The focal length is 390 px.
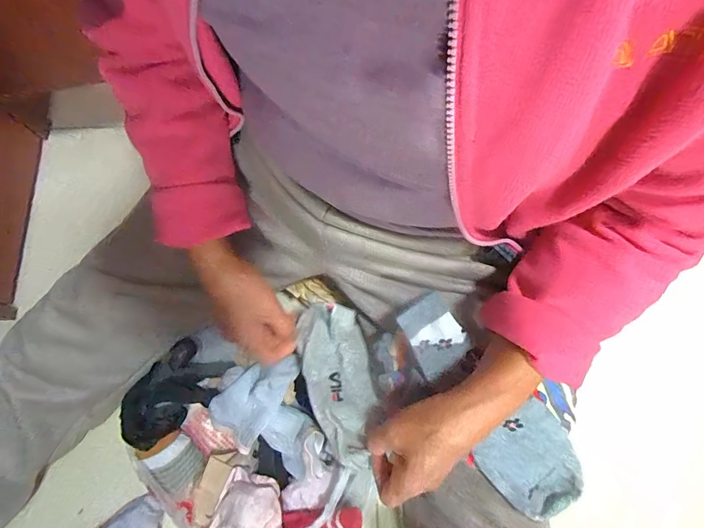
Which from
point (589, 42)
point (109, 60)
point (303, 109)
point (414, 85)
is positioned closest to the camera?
point (589, 42)

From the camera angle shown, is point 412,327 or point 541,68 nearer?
point 541,68

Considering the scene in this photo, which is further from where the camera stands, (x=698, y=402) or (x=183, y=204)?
(x=698, y=402)

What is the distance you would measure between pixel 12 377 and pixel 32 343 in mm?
45

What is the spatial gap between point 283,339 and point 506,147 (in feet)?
1.024

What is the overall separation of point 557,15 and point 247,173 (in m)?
0.334

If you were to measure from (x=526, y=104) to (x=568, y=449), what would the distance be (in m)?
0.317

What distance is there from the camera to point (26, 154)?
591mm

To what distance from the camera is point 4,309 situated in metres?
0.561

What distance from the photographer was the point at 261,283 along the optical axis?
385 millimetres

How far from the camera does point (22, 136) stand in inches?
22.97

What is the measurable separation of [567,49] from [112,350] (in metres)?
0.508

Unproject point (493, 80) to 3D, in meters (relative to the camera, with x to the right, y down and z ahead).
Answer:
(0.062, -0.081, 0.172)

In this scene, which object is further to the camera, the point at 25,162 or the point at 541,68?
the point at 25,162

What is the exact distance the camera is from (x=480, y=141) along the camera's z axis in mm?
198

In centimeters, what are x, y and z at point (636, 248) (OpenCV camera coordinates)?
(20.4, -1.1, 28.1)

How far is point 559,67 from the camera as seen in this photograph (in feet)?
0.502

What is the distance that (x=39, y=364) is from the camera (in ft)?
1.391

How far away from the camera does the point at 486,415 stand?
305mm

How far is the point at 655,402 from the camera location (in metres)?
0.649

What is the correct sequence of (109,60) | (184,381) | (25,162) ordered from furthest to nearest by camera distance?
(25,162) → (184,381) → (109,60)

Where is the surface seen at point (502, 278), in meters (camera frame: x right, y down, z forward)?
(0.148, 0.014, 0.384)

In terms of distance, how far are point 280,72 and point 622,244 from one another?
0.260 m
